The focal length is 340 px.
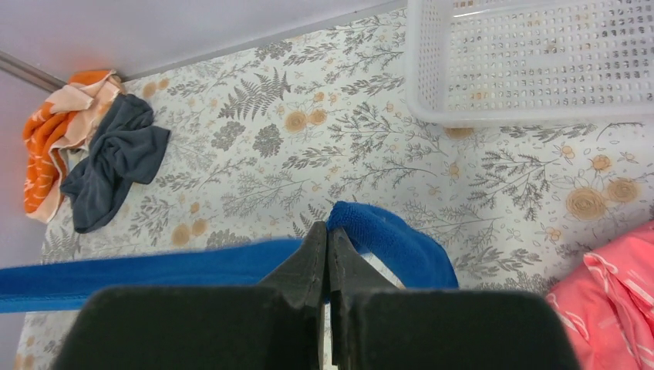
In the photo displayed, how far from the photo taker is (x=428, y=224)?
0.46m

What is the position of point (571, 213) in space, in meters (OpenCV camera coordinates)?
(0.293, 0.029, 0.401)

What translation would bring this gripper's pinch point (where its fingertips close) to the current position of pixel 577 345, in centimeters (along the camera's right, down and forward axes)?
(24.6, 13.8, 17.8)

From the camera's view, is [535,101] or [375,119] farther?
[375,119]

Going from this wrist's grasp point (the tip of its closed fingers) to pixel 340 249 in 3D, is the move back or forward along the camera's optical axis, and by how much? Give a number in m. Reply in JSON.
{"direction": "back", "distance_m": 0.043}

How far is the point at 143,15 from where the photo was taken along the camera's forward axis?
0.61m

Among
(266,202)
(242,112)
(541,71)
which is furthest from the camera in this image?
(242,112)

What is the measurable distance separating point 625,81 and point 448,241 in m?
0.30

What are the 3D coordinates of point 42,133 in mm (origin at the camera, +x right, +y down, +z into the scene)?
(-605, -117, 697)

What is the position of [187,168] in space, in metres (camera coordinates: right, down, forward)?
(-0.271, -0.040, 0.631)

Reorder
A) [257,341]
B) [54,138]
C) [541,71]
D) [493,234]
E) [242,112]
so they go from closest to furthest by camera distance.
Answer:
[257,341] < [493,234] < [541,71] < [242,112] < [54,138]

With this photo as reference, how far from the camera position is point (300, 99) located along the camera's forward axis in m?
0.58

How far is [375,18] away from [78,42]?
0.60 meters

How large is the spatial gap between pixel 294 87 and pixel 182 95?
0.26 m

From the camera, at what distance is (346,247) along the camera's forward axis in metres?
0.11

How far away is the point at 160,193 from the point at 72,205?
21.0cm

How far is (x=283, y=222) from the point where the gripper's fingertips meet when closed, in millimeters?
391

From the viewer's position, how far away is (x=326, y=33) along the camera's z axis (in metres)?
0.60

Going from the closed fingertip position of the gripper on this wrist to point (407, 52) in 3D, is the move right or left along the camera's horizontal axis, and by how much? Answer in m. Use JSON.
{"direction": "right", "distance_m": 0.098}

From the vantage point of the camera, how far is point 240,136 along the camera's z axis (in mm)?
608

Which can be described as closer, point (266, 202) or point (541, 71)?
point (541, 71)

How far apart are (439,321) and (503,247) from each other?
0.44m

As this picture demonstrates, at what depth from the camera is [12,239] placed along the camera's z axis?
2.337 ft

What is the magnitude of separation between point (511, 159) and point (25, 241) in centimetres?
97.4

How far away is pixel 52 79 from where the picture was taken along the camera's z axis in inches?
30.92

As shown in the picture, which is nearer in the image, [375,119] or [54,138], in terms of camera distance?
[375,119]

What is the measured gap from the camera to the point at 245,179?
57.8cm
